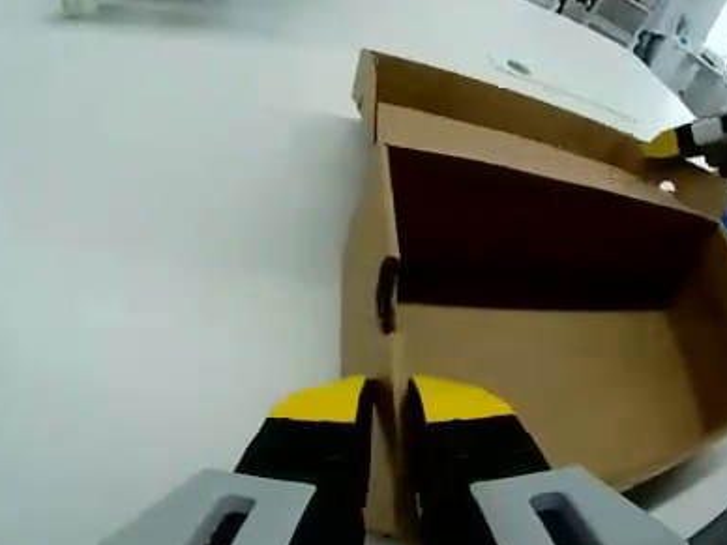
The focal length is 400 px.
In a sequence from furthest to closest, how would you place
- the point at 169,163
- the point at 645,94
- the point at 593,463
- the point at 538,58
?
the point at 645,94, the point at 538,58, the point at 169,163, the point at 593,463

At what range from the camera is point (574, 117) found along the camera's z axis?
0.956 feet

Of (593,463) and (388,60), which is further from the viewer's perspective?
(388,60)

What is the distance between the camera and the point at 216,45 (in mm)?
339

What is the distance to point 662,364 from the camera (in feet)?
0.710

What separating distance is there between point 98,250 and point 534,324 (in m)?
0.260

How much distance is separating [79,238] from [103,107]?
0.445 feet

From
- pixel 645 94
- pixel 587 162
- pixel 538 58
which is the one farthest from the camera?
pixel 645 94

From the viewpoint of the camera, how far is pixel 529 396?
18.9cm

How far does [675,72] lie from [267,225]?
4.590m

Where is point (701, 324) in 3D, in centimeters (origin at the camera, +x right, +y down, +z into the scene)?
(25.4, 5.5, 21.9)

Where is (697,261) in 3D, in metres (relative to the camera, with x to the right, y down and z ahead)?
(0.259, 0.005, 0.228)

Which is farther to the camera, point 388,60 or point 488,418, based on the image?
point 388,60

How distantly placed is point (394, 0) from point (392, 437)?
647 mm

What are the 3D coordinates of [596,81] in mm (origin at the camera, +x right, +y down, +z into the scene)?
(431, -338, 571)

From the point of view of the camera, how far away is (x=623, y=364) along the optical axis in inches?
8.36

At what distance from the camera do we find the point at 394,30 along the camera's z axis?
1.478ft

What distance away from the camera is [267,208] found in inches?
9.57

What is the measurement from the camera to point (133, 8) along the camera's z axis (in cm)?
35.8

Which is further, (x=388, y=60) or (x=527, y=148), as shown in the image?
(x=527, y=148)

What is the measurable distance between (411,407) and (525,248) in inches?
5.52

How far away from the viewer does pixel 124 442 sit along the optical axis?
0.150 meters

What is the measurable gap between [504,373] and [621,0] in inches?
129.82
